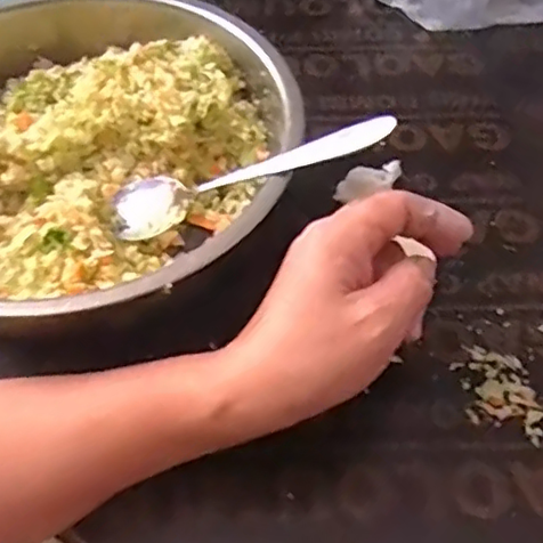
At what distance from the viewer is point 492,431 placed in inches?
14.16

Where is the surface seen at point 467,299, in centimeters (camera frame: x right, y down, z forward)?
(11.2, 1.6, 40.5)

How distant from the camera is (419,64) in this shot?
540mm

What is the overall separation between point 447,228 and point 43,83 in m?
0.27

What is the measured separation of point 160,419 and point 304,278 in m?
0.08

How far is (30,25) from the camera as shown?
45.1 cm

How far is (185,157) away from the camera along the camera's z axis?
430 mm

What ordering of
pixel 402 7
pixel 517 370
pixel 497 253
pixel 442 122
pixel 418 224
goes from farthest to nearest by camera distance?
pixel 402 7 > pixel 442 122 > pixel 497 253 > pixel 517 370 > pixel 418 224

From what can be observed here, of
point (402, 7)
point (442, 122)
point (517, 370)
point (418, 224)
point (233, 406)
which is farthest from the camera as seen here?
point (402, 7)

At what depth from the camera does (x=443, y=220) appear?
1.084 feet

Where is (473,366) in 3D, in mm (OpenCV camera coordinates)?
(108, 51, 381)

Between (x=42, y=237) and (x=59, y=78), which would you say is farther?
(x=59, y=78)

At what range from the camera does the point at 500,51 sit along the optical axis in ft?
1.76

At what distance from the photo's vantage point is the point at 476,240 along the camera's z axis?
1.406 ft

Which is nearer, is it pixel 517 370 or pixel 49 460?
pixel 49 460

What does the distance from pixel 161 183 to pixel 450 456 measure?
208 millimetres

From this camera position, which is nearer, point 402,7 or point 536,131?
point 536,131

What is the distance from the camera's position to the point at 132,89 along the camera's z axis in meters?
0.42

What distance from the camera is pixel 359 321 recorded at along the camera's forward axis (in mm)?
287

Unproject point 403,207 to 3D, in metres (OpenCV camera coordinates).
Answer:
(0.060, -0.029, 0.319)

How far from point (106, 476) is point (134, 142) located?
0.21 metres

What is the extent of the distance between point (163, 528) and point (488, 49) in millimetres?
432

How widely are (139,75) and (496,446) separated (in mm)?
289
